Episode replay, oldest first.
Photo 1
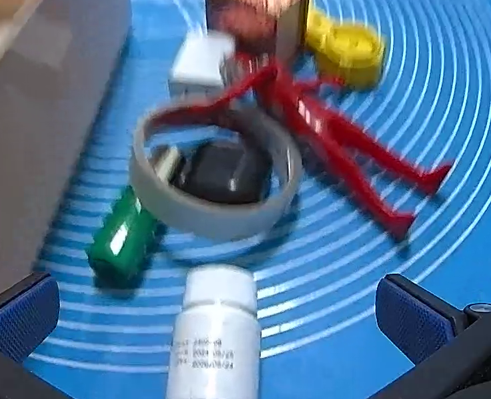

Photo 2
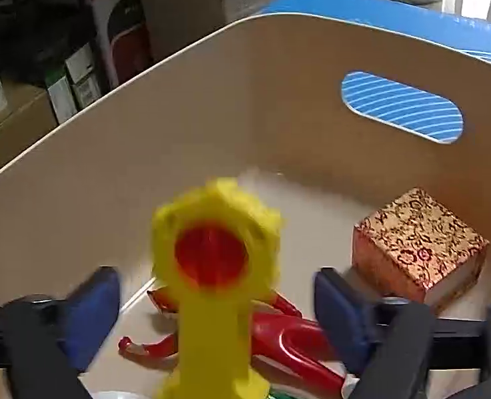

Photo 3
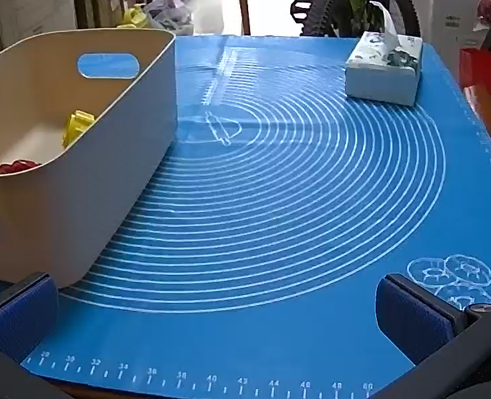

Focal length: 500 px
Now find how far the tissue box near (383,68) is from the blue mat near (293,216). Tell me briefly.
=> About 0.261 m apart.
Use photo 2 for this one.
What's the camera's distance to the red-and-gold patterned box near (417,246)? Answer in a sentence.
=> It's about 0.251 m away.
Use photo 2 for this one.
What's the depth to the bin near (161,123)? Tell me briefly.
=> 0.269 m.
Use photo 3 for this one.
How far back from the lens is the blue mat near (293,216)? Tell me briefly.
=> Around 0.430 m.
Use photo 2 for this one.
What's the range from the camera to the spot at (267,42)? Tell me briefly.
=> Somewhere near 0.297 m.
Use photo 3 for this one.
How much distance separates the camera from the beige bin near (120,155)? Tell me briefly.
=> 0.387 m from the camera.
